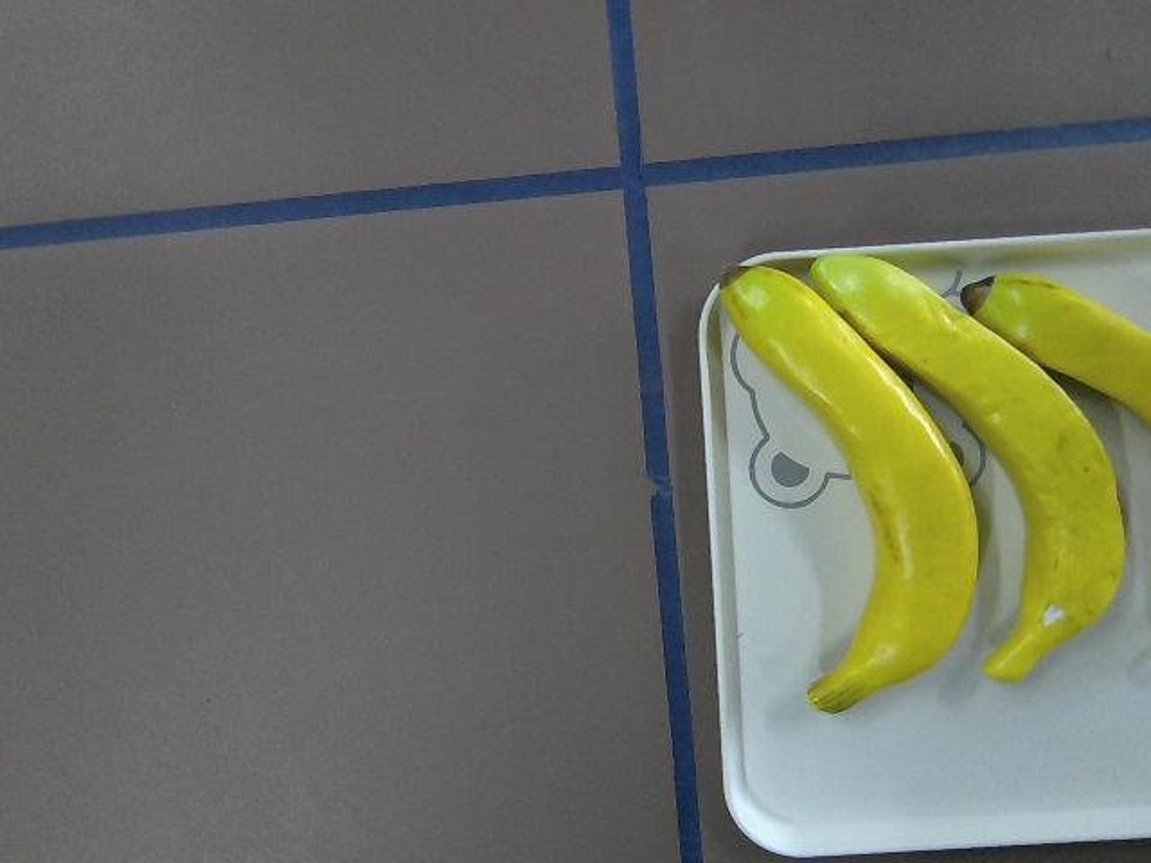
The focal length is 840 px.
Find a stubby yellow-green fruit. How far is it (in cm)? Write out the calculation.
Location: (1056, 324)
Endpoints: (1050, 367), (1087, 299)
Span in the image = √((1087 − 1050)² + (367 − 299)²) = 77 px
Actual span ≈ 2.9 cm
Distance from the camera = focal length × actual span ÷ span in the image = 840 × 2.9 ÷ 77 = 31.6 cm
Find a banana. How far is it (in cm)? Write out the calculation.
Location: (905, 468)
Endpoints: (826, 304), (907, 678)
Span in the image = √((907 − 826)² + (678 − 304)²) = 383 px
Actual span ≈ 15.8 cm
Distance from the camera = focal length × actual span ÷ span in the image = 840 × 15.8 ÷ 383 = 34.7 cm
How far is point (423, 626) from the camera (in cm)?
37.9
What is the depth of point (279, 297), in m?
0.369
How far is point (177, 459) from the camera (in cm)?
37.6
